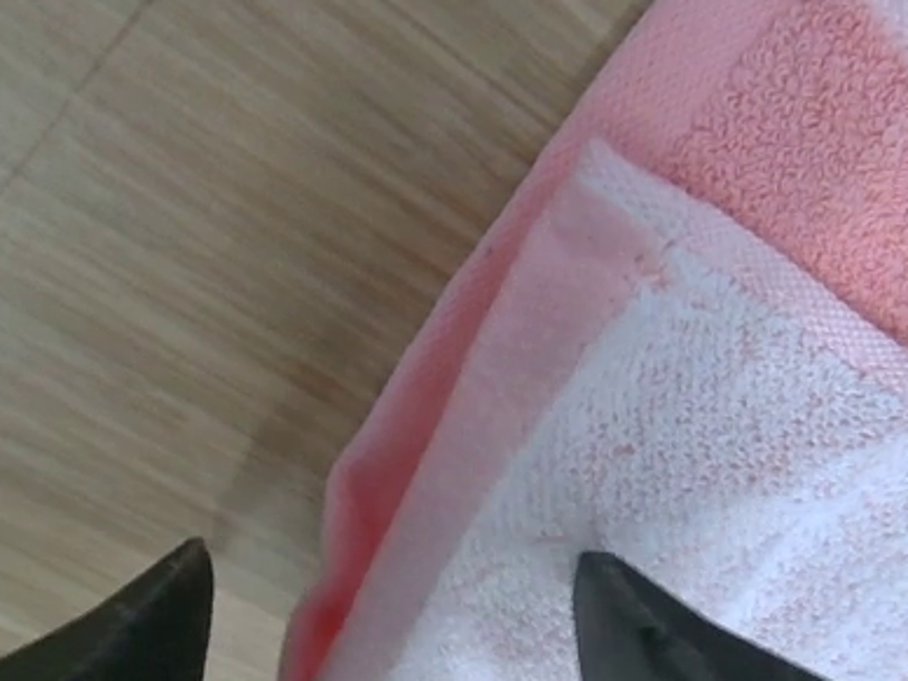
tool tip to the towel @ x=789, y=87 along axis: 41mm
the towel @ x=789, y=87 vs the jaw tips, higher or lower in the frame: higher
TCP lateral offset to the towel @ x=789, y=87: 56mm to the right
